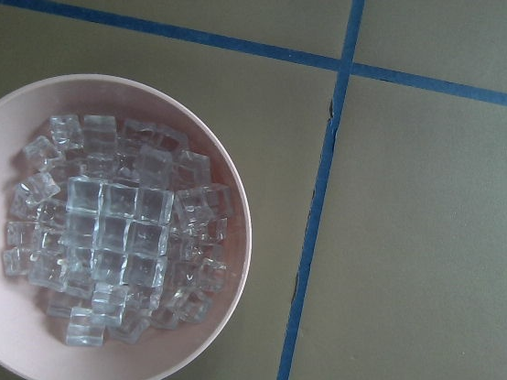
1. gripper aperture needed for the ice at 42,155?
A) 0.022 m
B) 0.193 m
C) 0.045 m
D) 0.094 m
A
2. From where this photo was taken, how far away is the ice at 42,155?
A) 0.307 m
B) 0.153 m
A
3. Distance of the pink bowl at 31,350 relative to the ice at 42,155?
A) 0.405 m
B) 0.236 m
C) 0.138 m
C
